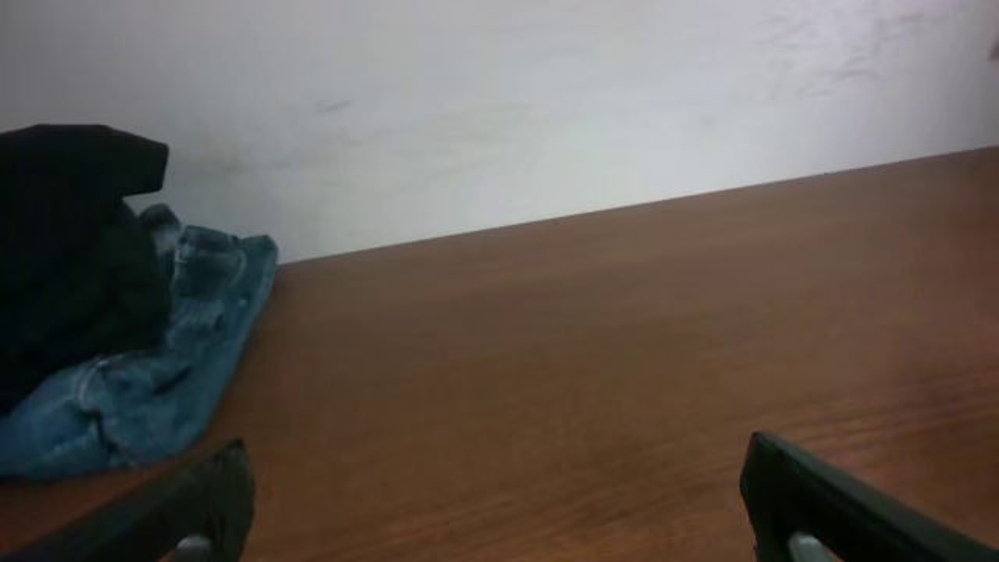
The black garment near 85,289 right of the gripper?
no
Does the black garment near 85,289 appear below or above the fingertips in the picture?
above
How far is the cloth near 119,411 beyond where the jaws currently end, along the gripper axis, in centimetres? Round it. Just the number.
17
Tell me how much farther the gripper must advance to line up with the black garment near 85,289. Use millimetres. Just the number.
234
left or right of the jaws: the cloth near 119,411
left
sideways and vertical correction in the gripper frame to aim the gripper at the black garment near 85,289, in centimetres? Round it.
28 left and 8 down
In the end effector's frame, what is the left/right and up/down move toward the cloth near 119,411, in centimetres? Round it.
24 left and 14 down
